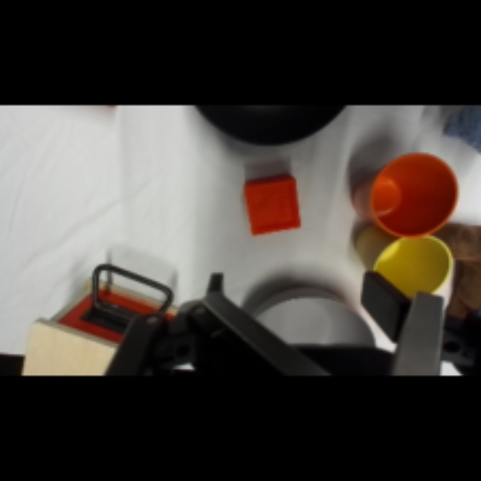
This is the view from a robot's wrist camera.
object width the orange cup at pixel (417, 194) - 91 mm.
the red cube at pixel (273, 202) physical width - 54 mm.
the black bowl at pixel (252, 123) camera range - 290 mm.
